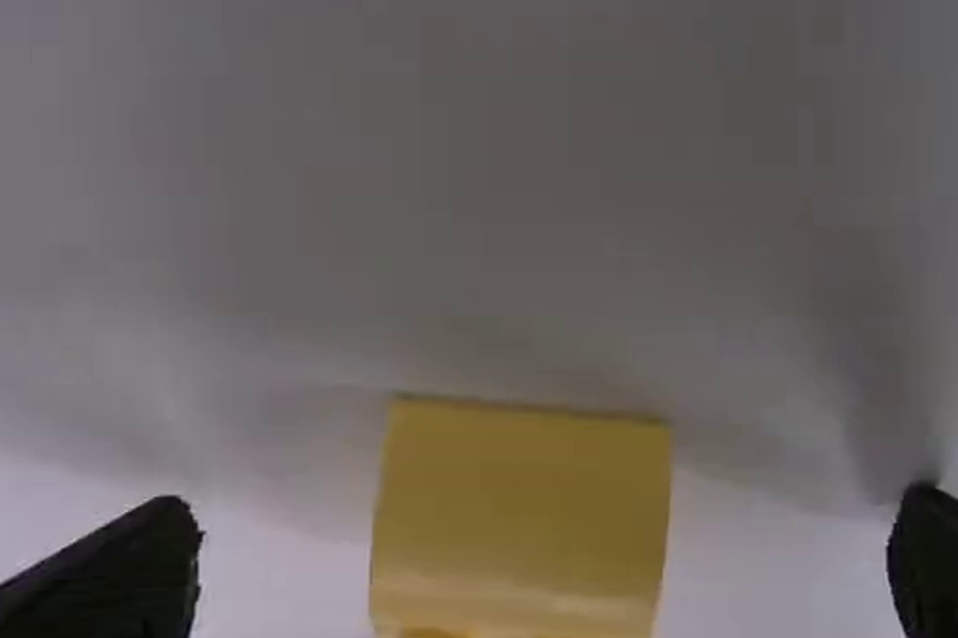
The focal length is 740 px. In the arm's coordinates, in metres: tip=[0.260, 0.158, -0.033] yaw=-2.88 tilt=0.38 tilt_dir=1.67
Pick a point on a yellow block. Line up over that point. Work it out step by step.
Yellow block: at (524, 518)
Spot straight below the gripper: (549, 535)
Offset right in the image ≈ -0.003 m
Offset up in the image ≈ 0.016 m
Image right, in the arm's axes = (cos(yaw), sin(yaw)) = (cos(-2.88), sin(-2.88)) = (-0.966, -0.259)
Image up, in the arm's axes = (-sin(yaw), cos(yaw)) = (0.259, -0.966)
Move = offset right * image right + offset up * image up = -0.003 * (-0.966, -0.259) + 0.016 * (0.259, -0.966) = (0.007, -0.015) m
Goal = tip + move = (0.260, 0.158) + (0.007, -0.015) = (0.267, 0.143) m
Length of the move = sqrt(0.007^2 + (-0.015)^2) = 0.017 m
Lined up before the move (within 0.02 m)? 0.017 < 0.02, so yes
